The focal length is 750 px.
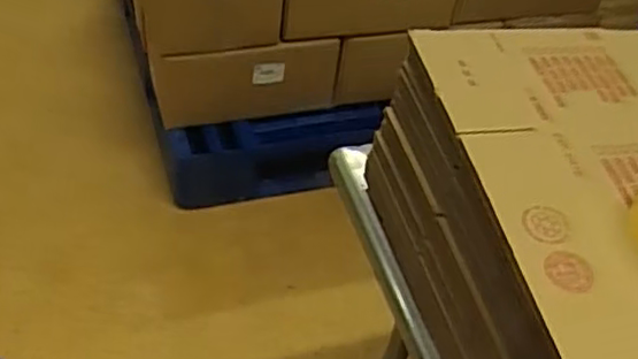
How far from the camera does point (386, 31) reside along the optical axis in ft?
5.522

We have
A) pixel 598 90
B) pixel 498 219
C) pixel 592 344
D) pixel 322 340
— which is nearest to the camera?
pixel 592 344

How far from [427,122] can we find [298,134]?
3.290ft

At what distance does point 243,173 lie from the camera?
1718mm

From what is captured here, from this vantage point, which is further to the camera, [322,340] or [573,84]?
[322,340]

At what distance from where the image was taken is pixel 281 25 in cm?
160.2

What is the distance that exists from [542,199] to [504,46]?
0.221 m

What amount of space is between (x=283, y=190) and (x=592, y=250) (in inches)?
48.53

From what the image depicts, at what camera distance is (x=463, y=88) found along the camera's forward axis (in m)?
0.728

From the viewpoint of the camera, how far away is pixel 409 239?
31.09 inches

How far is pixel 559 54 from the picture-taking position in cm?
78.4

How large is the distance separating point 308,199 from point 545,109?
3.678 ft

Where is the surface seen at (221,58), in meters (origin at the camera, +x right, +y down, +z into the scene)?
(-0.211, -0.262, 1.625)

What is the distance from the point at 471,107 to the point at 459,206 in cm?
9.5

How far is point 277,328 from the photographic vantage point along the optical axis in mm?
1595

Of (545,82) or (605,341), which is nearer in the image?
(605,341)

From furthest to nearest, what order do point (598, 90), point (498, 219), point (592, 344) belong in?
point (598, 90), point (498, 219), point (592, 344)

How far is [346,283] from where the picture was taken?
1598 millimetres

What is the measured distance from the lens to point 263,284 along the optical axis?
1616 mm

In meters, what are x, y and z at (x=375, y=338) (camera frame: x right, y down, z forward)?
(0.117, 0.332, 1.552)

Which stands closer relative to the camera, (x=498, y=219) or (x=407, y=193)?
(x=498, y=219)

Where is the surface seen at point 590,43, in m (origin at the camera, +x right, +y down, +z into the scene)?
(0.292, -0.147, 0.807)

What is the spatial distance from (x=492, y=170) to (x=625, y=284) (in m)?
0.145
